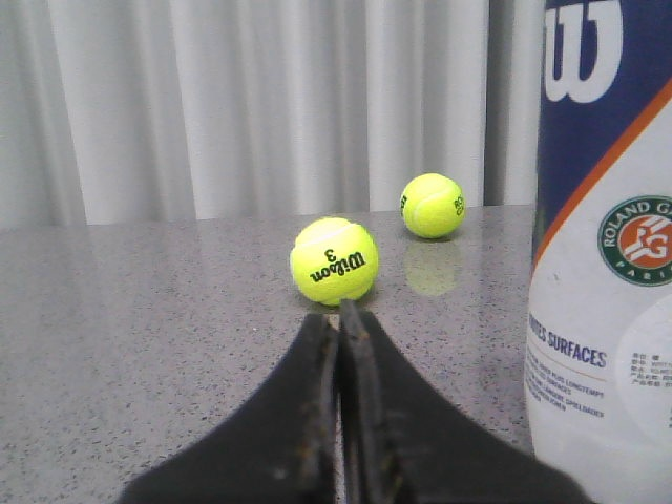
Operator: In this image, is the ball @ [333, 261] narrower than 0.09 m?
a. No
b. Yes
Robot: b
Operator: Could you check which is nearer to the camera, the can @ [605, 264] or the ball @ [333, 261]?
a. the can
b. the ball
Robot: a
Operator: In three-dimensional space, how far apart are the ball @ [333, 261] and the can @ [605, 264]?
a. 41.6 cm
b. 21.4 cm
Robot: b
